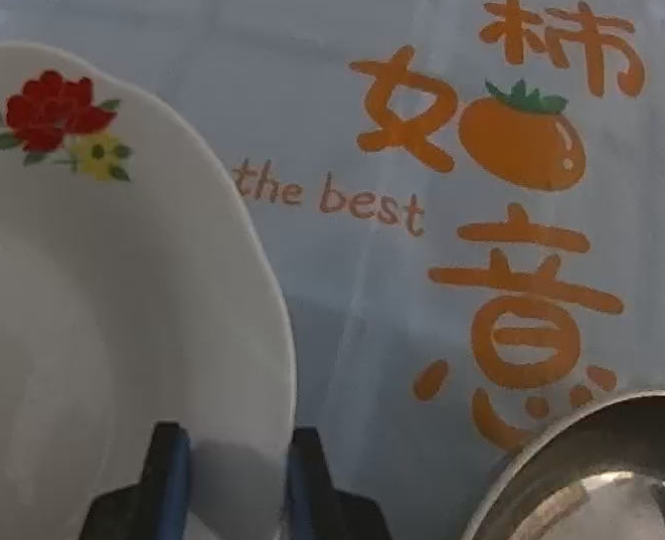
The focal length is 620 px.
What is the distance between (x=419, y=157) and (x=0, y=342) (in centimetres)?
16.7

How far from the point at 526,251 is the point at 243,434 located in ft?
0.489

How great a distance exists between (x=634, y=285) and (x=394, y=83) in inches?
5.06

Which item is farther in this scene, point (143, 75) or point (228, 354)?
point (143, 75)

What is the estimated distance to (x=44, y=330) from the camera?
0.143 meters

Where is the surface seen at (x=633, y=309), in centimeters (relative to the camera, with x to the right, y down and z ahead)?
(12.1, 1.4, 22.4)

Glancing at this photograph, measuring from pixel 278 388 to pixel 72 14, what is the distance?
0.755ft

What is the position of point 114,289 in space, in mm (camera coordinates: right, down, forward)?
(-52, 4, 140)

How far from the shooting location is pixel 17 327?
0.143 metres

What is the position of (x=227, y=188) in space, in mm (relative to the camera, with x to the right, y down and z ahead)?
(-21, -17, 123)

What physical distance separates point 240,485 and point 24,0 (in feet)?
0.874

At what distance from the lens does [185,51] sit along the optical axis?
0.251 metres

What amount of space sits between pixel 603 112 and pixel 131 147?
21.8cm

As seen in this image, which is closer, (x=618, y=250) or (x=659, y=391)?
(x=659, y=391)

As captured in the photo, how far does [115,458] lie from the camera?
0.136 m

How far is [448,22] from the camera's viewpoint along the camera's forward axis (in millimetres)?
269

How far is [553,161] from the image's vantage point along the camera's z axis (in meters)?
0.245

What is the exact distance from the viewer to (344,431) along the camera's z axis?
19.8 cm

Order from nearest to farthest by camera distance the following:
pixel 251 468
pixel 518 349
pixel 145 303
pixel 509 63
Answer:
pixel 251 468, pixel 145 303, pixel 518 349, pixel 509 63

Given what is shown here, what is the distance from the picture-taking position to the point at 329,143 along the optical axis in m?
0.238

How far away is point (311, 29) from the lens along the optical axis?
0.260 metres

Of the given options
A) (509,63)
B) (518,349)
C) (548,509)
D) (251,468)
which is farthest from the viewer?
(509,63)

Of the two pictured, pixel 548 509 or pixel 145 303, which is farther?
pixel 548 509
